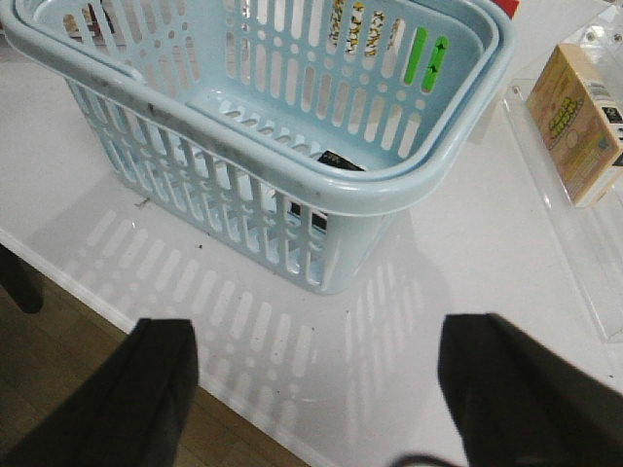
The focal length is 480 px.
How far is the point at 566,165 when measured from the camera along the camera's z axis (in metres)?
0.489

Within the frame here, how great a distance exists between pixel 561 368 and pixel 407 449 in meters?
0.297

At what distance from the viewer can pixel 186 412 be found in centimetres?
10.0

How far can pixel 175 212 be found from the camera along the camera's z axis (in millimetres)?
435

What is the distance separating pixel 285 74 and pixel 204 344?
27.0cm

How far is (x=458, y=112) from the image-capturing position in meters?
0.281

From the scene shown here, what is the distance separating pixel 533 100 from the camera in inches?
21.60

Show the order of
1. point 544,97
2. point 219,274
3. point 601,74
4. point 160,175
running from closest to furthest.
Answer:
point 160,175, point 219,274, point 601,74, point 544,97

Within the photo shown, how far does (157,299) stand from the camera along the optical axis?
0.396m

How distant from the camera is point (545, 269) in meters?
0.443

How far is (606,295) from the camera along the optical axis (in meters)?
0.432

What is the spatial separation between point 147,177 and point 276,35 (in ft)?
0.593

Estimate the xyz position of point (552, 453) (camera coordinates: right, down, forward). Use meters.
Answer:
(0.036, 0.034, 0.071)

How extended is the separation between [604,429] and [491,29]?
328mm

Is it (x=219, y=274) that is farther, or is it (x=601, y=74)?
(x=601, y=74)

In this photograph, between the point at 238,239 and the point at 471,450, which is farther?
the point at 238,239

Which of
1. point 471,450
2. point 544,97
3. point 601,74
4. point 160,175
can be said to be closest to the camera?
point 471,450

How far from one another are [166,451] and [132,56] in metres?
0.408

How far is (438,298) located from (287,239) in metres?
0.155

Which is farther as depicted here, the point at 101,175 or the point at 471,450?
the point at 101,175

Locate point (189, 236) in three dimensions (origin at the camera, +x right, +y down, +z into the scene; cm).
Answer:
(-10.8, 1.3, 43.3)

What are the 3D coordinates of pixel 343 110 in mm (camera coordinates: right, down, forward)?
(35, -113, 487)

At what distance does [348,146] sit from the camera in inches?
19.54
